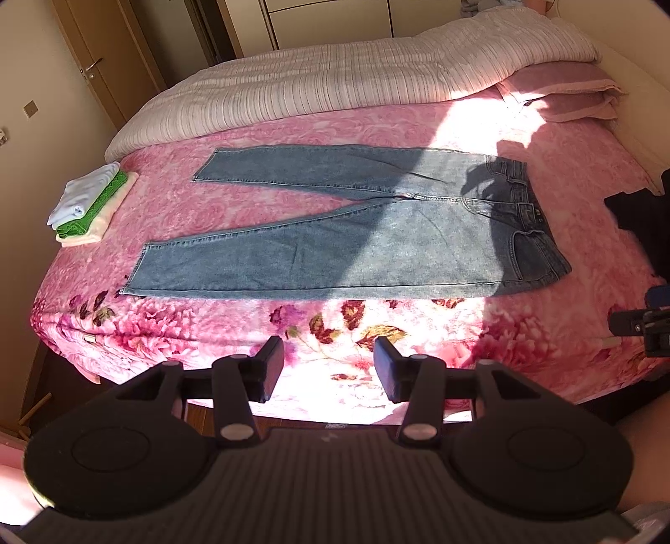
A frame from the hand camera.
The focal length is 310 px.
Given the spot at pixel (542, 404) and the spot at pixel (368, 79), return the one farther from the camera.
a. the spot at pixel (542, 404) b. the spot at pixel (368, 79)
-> b. the spot at pixel (368, 79)
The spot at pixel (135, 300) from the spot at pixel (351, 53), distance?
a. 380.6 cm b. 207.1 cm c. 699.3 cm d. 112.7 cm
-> d. 112.7 cm
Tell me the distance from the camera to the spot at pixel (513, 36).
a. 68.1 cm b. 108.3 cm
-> a. 68.1 cm
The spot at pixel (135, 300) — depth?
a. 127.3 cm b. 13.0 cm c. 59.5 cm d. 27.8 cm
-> c. 59.5 cm
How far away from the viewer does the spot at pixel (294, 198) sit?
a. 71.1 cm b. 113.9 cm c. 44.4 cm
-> a. 71.1 cm
